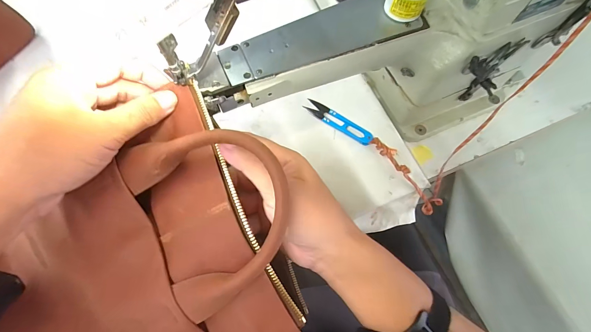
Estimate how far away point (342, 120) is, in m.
0.38
